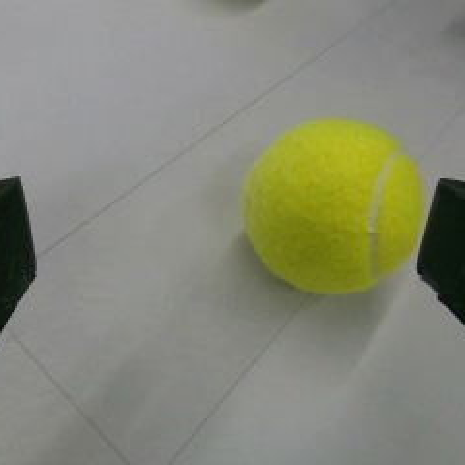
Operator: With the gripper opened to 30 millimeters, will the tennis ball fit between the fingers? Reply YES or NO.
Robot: NO
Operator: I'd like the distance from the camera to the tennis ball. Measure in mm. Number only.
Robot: 134
